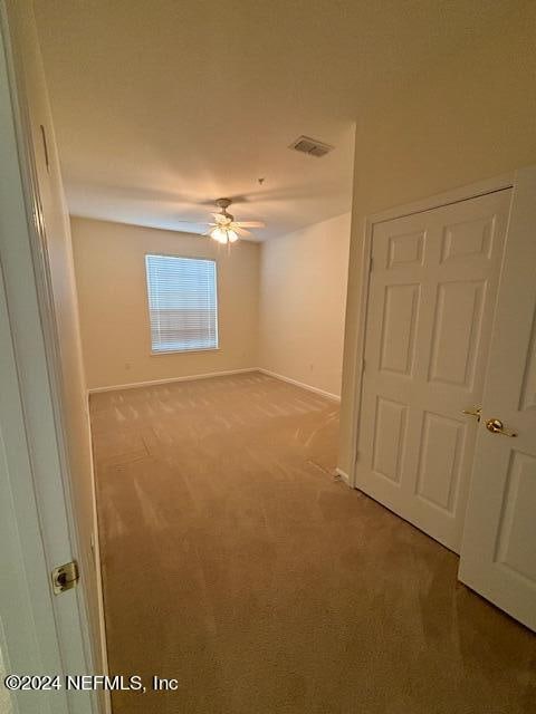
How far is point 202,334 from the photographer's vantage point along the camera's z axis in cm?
575

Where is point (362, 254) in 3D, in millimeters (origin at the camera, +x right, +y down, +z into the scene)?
(679, -736, 2129)

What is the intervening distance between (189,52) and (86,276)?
152 inches

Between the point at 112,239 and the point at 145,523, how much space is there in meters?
4.31

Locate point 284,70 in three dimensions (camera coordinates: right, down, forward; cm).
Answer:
(9, -159, 164)

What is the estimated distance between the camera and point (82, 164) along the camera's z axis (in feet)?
8.82

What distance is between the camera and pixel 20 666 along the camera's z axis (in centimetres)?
57

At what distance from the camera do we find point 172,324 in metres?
5.40

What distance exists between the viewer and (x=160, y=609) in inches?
57.9

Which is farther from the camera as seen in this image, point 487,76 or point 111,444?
point 111,444

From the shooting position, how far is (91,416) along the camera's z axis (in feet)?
12.6

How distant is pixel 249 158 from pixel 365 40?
4.32ft

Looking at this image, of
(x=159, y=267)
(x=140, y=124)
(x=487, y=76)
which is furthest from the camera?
(x=159, y=267)

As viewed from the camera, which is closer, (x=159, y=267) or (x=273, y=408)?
(x=273, y=408)

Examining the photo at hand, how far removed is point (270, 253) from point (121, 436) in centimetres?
417

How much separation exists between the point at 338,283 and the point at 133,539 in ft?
12.8

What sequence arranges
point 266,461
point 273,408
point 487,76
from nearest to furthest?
1. point 487,76
2. point 266,461
3. point 273,408

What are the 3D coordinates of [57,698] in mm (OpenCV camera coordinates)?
(-430, 699, 604)

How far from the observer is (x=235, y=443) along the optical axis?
3.17 meters

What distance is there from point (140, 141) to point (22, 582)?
282cm

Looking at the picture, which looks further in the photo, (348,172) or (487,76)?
(348,172)

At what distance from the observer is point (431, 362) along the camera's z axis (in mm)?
1799

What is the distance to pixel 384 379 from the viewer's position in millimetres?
2080
